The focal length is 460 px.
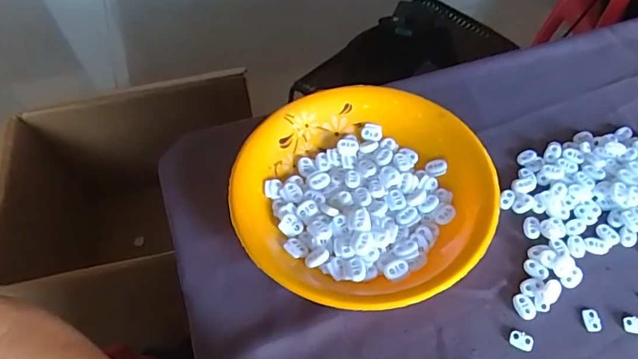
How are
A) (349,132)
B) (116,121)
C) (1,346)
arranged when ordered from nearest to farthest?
1. (1,346)
2. (349,132)
3. (116,121)

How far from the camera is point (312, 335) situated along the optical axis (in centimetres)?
38.3

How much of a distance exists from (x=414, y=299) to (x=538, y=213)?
17.2 cm

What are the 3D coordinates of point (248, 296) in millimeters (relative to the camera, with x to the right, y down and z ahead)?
(-61, 102, 408)

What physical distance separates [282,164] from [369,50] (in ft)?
1.570

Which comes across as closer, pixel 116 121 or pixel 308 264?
pixel 308 264

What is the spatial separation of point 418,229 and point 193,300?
0.209 meters

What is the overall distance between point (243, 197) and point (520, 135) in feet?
1.022

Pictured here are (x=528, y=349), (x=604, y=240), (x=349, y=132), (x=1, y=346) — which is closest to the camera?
(x=1, y=346)

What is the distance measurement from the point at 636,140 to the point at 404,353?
35.1cm

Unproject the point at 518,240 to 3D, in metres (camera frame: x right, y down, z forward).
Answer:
(0.192, 0.058, 0.427)

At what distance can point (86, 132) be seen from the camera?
97.6cm

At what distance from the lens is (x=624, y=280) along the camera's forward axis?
39.7 centimetres

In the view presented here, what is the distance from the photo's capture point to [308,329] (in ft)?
1.265

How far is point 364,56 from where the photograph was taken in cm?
88.8

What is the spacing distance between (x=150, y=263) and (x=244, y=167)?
0.321 metres

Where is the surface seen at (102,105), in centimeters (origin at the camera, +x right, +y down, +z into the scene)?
(-41.2, -14.1, 94.1)

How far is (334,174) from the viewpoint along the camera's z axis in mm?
474

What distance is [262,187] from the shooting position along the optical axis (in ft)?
1.494

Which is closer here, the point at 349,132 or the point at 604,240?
the point at 604,240

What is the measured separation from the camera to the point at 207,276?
42.4cm

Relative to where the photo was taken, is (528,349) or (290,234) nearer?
(528,349)

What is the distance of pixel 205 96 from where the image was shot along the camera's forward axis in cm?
93.8
